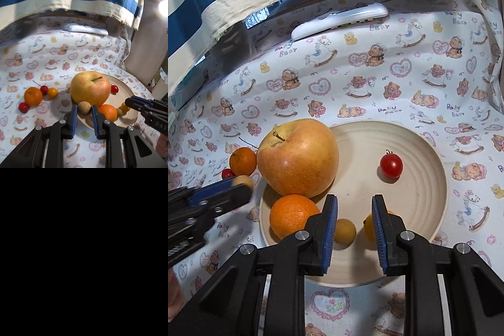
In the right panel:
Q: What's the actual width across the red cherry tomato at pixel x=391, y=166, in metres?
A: Looks like 0.024 m.
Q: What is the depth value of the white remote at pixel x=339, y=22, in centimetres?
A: That's 20.2 cm.
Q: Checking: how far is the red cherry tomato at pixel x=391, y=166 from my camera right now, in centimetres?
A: Around 18.5 cm.
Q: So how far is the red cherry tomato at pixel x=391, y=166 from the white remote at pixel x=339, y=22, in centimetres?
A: Best guess: 19.5 cm.
